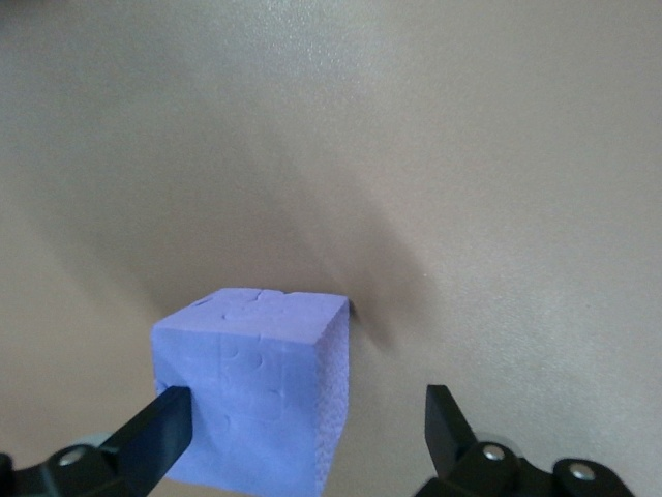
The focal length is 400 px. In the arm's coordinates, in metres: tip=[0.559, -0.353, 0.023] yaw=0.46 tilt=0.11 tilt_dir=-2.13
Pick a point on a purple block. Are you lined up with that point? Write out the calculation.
Purple block: pixel (253, 393)
Spot straight below the gripper: (309, 404)
Gap right in the image ~ -0.015 m
Gap up in the image ~ 0.017 m
Image right, in the arm's axes = (cos(yaw), sin(yaw)) = (cos(0.46), sin(0.46)) = (0.896, 0.444)
Image up, in the arm's axes = (-sin(yaw), cos(yaw)) = (-0.444, 0.896)
Move = gap right * image right + gap up * image up = -0.015 * (0.896, 0.444) + 0.017 * (-0.444, 0.896) = (-0.021, 0.009) m
Target = tip + move = (0.559, -0.353) + (-0.021, 0.009) = (0.538, -0.344) m
Length of the move = sqrt((-0.021)**2 + 0.009**2) = 0.023 m
Lined up (within 0.02 m)? 0.023 >= 0.02, so no
